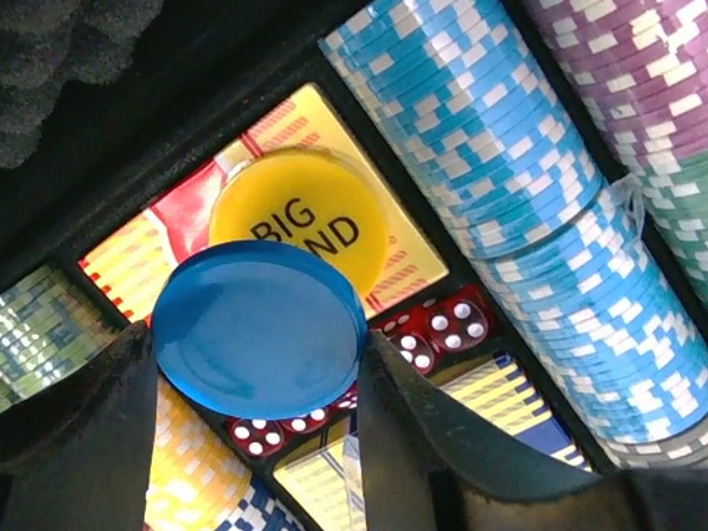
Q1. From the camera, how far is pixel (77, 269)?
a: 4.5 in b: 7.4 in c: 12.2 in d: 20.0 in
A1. b: 7.4 in

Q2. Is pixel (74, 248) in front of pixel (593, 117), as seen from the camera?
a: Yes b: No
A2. b: No

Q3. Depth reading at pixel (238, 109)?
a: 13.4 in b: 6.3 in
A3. b: 6.3 in

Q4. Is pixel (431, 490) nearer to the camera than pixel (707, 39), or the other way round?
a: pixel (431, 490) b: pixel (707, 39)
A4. a: pixel (431, 490)

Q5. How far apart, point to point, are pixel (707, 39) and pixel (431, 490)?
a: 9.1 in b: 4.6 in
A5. b: 4.6 in

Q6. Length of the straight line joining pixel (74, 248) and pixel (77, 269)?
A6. 0.3 in

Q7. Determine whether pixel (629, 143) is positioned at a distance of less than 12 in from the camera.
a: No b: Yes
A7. b: Yes

